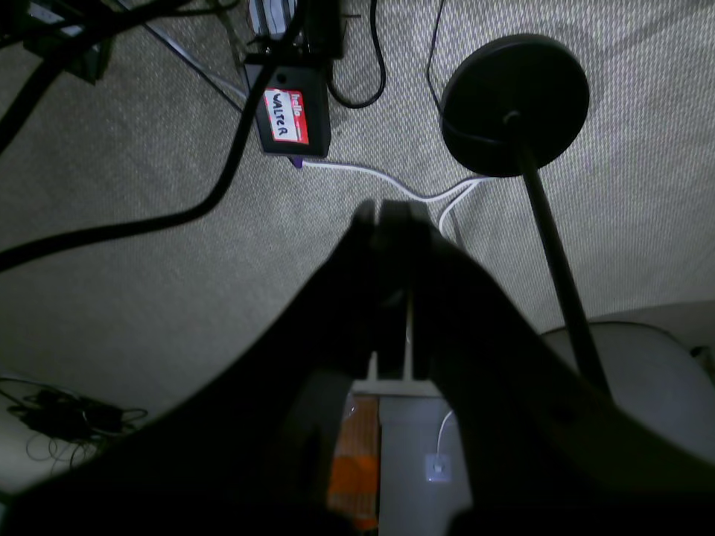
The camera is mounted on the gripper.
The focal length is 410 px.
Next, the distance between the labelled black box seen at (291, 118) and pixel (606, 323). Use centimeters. It's about 98 centimeters.
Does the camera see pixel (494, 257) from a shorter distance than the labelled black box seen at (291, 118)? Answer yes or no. No
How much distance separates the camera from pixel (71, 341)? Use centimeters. It's about 129 centimeters away.
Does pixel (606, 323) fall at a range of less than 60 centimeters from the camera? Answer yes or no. No
